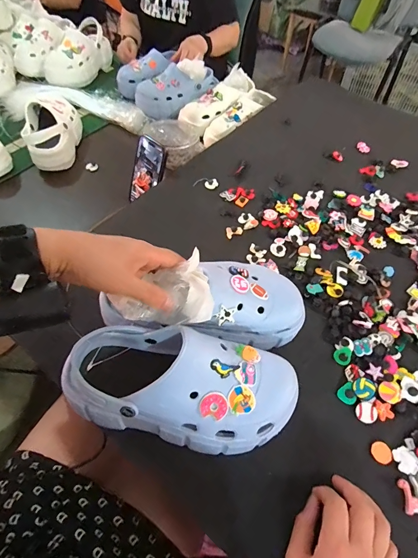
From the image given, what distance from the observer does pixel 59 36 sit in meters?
1.04

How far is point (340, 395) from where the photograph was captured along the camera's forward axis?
0.42m

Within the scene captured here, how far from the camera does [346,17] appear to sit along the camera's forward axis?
1953mm

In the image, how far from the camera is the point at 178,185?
25.98 inches

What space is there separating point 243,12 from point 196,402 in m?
1.71

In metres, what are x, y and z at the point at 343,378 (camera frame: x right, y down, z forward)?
(0.178, 0.132, 0.434)

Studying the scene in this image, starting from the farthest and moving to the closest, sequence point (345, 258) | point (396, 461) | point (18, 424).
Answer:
1. point (18, 424)
2. point (345, 258)
3. point (396, 461)

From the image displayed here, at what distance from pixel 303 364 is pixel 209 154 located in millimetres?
487

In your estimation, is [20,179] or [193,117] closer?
[20,179]

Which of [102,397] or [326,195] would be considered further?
[326,195]

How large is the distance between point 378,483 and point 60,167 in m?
0.88

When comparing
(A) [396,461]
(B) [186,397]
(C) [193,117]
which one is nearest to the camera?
(B) [186,397]

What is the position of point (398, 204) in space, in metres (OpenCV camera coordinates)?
(0.361, -0.141, 0.627)

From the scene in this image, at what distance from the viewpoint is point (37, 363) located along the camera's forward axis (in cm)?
59.1

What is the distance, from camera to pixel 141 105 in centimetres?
96.0

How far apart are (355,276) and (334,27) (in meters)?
2.15

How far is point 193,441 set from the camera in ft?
1.14

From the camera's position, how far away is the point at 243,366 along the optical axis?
348mm

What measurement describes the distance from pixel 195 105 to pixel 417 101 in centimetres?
204.1

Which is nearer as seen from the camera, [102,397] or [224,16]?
[102,397]

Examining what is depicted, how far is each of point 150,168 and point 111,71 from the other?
2.380 ft

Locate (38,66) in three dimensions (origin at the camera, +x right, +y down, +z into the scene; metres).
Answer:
(-0.532, -0.661, 1.023)

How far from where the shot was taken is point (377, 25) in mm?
1909
